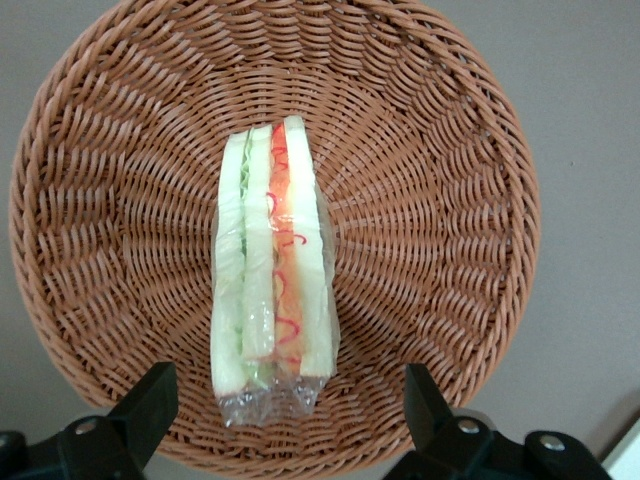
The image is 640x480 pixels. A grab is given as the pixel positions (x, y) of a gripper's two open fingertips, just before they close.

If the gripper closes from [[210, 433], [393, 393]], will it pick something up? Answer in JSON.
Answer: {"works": false, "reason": "slips"}

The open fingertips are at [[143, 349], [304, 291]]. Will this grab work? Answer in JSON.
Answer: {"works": false, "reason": "slips"}

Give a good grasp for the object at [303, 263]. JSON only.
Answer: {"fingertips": [[199, 352], [363, 302]]}

